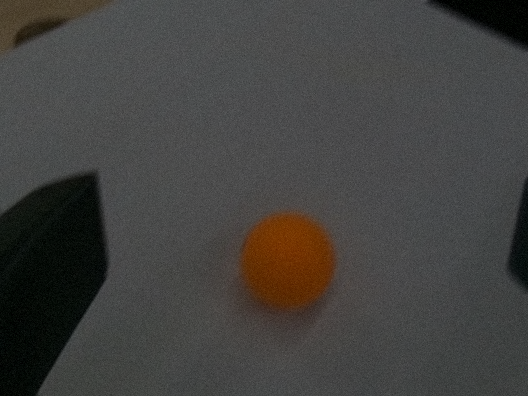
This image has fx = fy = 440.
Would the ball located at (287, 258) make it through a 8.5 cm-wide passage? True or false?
True
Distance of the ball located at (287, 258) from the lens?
The estimated depth of the ball located at (287, 258) from the camera is 17.2 cm.
